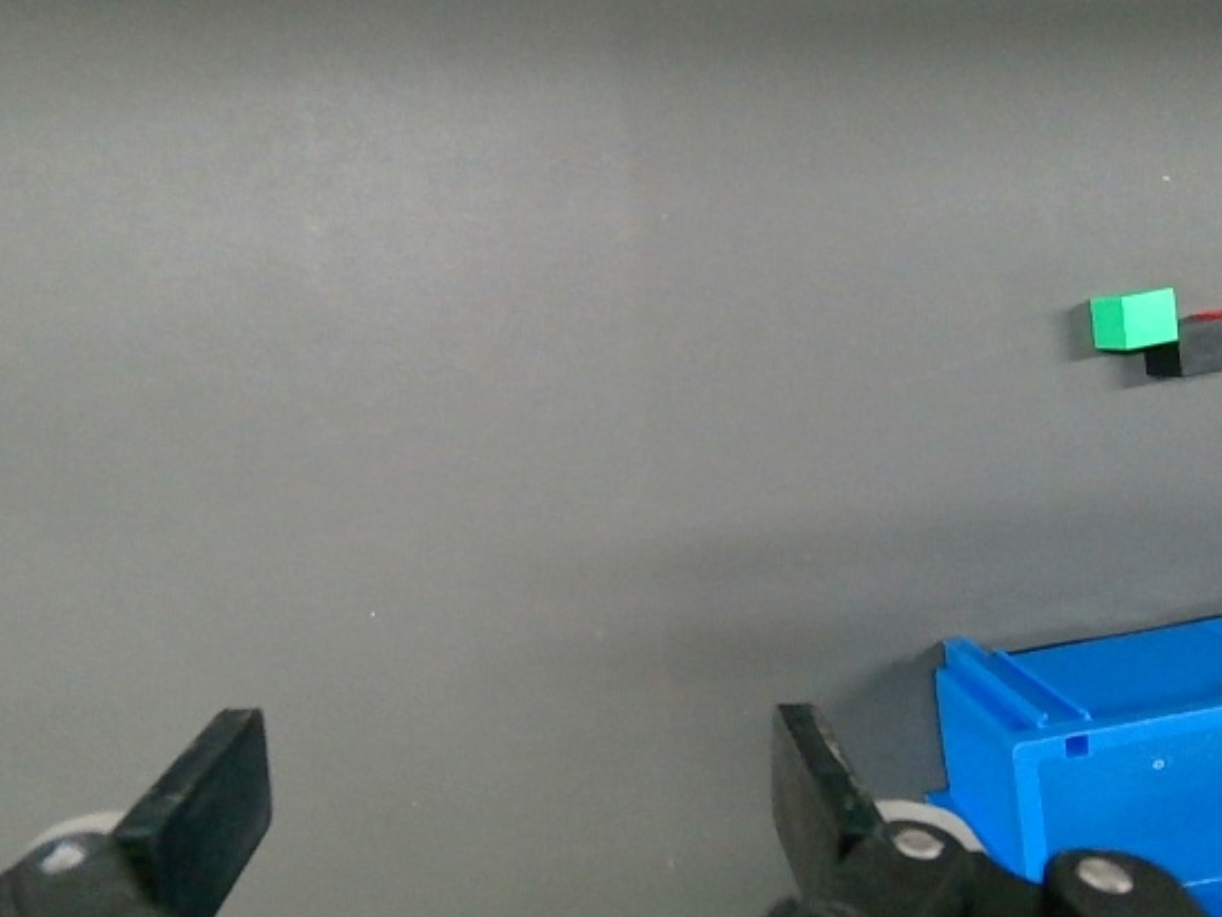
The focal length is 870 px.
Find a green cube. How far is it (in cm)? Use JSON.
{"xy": [1133, 320], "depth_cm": 55.4}
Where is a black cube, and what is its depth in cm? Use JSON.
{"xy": [1200, 349], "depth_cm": 55.8}
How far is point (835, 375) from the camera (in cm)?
59.0
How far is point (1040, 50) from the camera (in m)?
0.56
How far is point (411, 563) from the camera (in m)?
0.60
